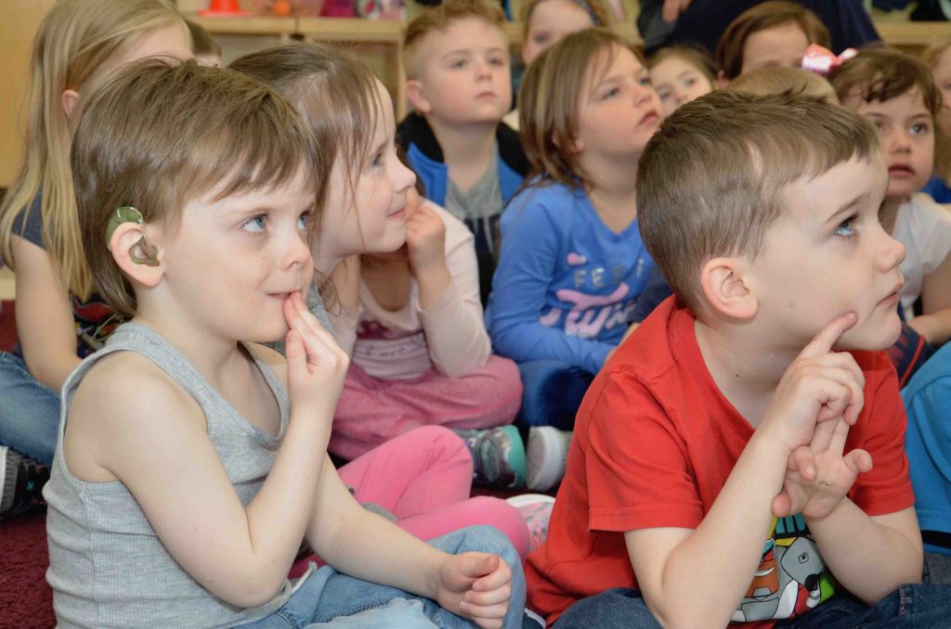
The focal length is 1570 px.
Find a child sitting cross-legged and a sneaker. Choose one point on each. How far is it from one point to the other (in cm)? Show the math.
Child sitting cross-legged: pixel (573, 234), depth ≈ 209.5 cm
Sneaker: pixel (497, 456), depth ≈ 190.8 cm
Difference in the image plane ≈ 29.9 cm
Depth difference = 209.5 - 190.8 = 18.7 cm
Straight-line distance = √(difference in the image plane² + depth difference²) = √(29.9² + 18.7²) = 35.3 cm
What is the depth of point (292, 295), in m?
1.390
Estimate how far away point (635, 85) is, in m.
2.152
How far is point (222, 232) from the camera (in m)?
1.358
